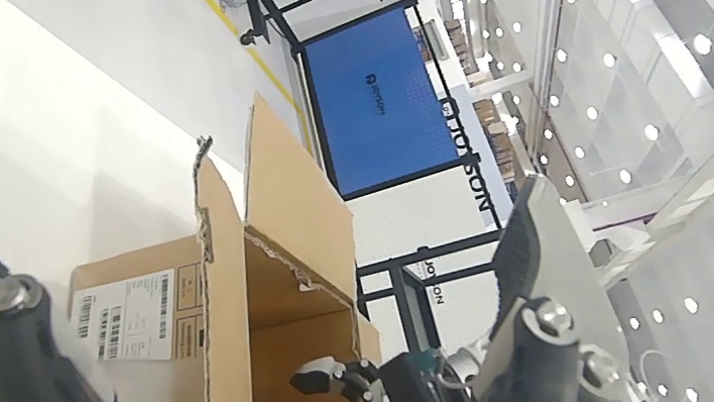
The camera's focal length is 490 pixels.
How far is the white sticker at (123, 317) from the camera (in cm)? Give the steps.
Physical span ≈ 5.5 cm
Endpoints: (123, 282), (125, 359)
Apparent span = sqrt((125 - 123)^2 + (359 - 282)^2) = 77 px
Depth = focal length * physical span / apparent span = 490 * 5.5 / 77 = 35.0 cm
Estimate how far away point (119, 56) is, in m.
1.758
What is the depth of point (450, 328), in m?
3.059
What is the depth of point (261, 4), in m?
3.450
